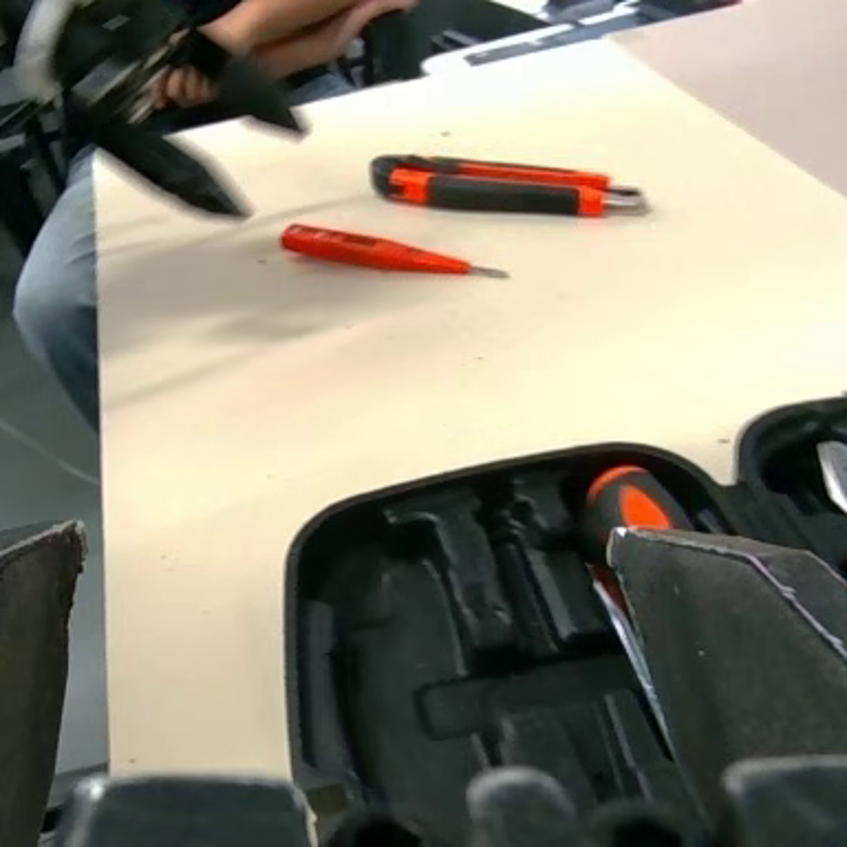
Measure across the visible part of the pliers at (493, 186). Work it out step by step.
Real size ≈ 15.1 cm
Opposite edges: (370, 176), (645, 199)
Apparent size = sqrt((645 - 370)^2 + (199 - 176)^2) = 276 px
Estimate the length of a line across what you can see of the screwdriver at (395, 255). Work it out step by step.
Real size ≈ 11.9 cm
Opposite edges: (283, 237), (505, 274)
Apparent size = sqrt((505 - 283)^2 + (274 - 237)^2) = 225 px
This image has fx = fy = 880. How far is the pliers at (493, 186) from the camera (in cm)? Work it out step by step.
Depth = focal length * real size / apparent size = 880 * 15.1 / 276 = 48.1 cm
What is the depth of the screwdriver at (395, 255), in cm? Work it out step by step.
Depth = focal length * real size / apparent size = 880 * 11.9 / 225 = 46.5 cm
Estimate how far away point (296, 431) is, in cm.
37.1
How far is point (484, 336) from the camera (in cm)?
39.9
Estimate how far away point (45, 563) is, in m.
0.09
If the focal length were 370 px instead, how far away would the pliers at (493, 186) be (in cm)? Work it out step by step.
Depth = focal length * real size / apparent size = 370 * 15.1 / 276 = 20.2 cm
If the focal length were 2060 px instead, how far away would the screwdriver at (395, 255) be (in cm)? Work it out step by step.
Depth = focal length * real size / apparent size = 2060 * 11.9 / 225 = 109.0 cm
